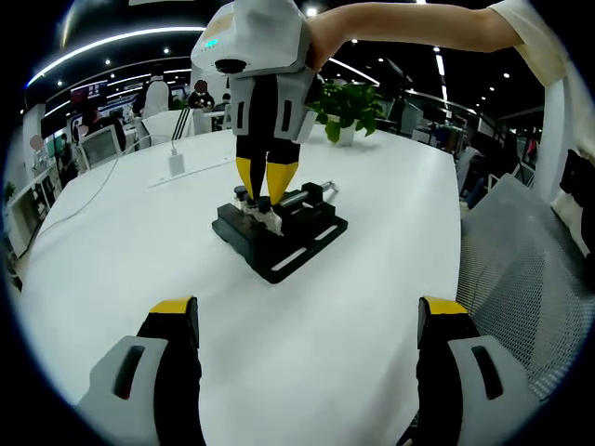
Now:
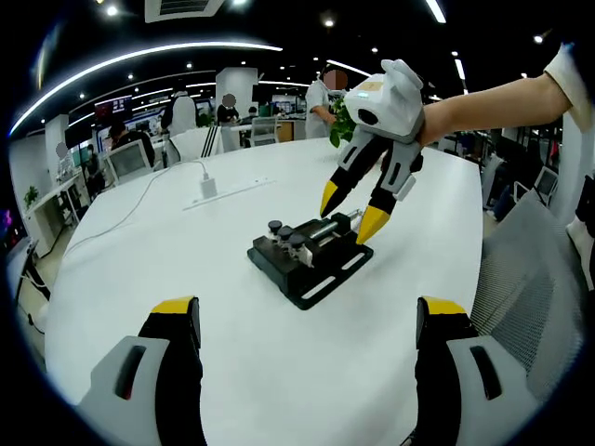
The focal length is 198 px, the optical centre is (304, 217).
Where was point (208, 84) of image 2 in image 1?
[184, 70]
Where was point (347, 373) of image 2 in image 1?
[328, 354]
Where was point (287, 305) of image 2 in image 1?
[256, 278]
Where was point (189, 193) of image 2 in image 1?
[156, 170]
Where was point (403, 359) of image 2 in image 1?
[389, 336]
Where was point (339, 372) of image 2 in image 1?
[319, 353]
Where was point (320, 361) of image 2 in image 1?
[295, 342]
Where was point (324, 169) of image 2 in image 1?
hidden
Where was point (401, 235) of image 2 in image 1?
[376, 210]
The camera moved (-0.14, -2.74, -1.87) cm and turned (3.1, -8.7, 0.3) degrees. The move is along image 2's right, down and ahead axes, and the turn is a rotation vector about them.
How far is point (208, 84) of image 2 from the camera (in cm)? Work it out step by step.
In image 1: (184, 70)
Lens distortion: too large to triangulate
Estimated depth ≈ 448.5 cm
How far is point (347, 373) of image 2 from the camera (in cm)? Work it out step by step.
In image 1: (328, 354)
Lens distortion: too large to triangulate
Estimated depth ≈ 13.6 cm
